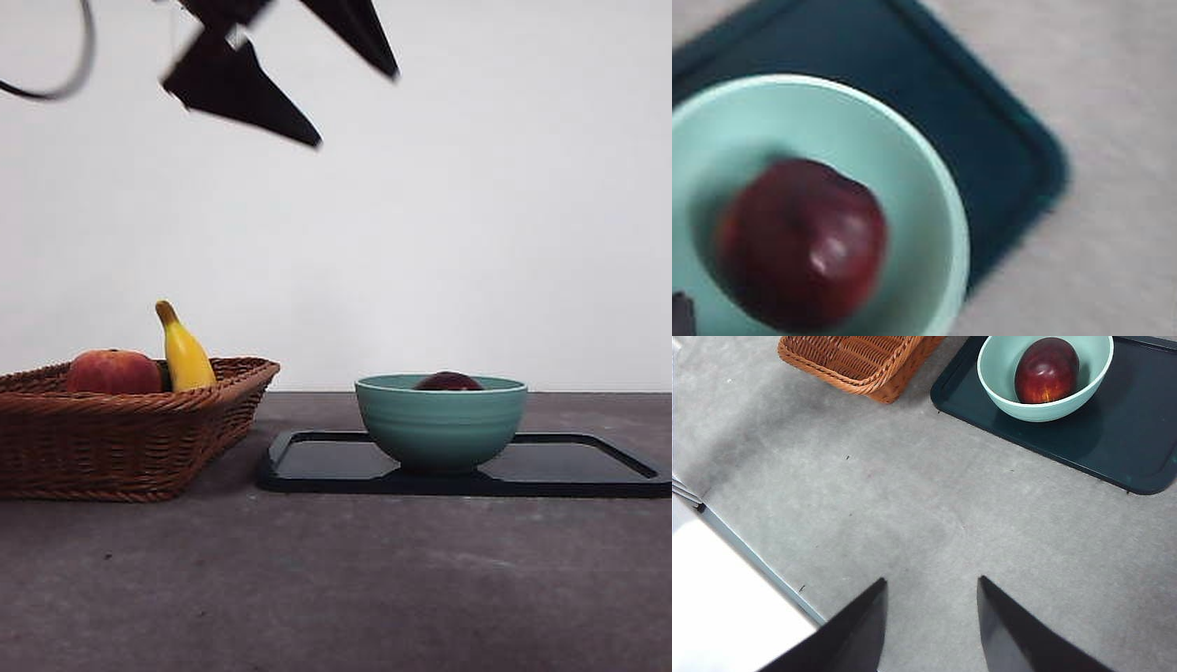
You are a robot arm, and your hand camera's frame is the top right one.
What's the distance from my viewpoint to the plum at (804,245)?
About 30.3 centimeters.
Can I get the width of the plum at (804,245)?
The plum at (804,245): about 6.2 centimeters.
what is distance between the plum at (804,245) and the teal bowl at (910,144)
roughly 6.2 centimeters
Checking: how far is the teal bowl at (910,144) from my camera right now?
34.0 centimeters or so.
